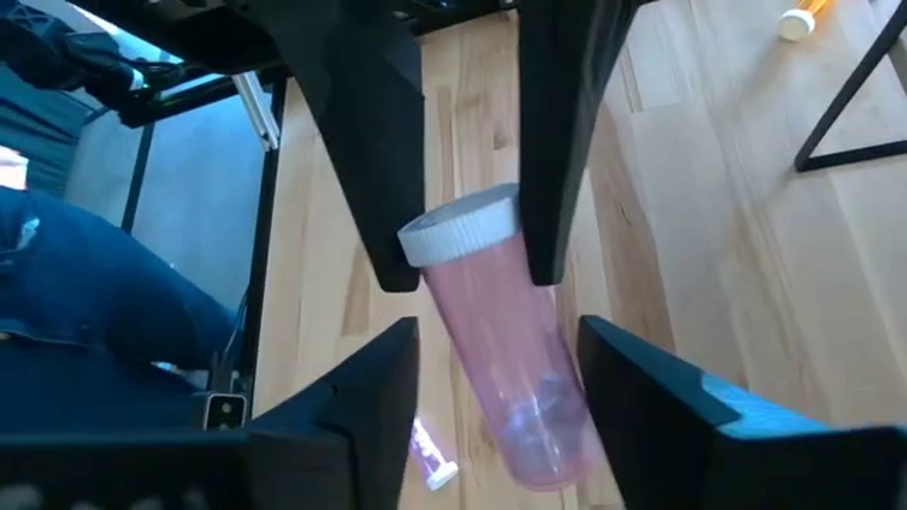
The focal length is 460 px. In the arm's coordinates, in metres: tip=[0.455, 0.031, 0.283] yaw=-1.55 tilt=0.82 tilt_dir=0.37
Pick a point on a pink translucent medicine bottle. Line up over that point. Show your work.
Pink translucent medicine bottle: at (503, 360)
Where the gripper would land: (507, 333)
Error right in the image ≈ 0.000 m
Error up in the image ≈ -0.007 m
Image right, in the arm's axes = (cos(yaw), sin(yaw)) = (cos(-1.55), sin(-1.55)) = (0.021, -1.000)
Image up, in the arm's axes = (-sin(yaw), cos(yaw)) = (1.000, 0.021)
Move = error right · image right + error up · image up = 0.000 · (0.021, -1.000) + (-0.007) · (1.000, 0.021) = (-0.007, 0.000) m
New position = tip + move = (0.455, 0.031) + (-0.007, 0.000) = (0.448, 0.031) m
Distance to move = √((-0.007)² + 0.000²) = 0.007 m
Lined up already (within 0.02 m)? 0.007 < 0.02, so yes
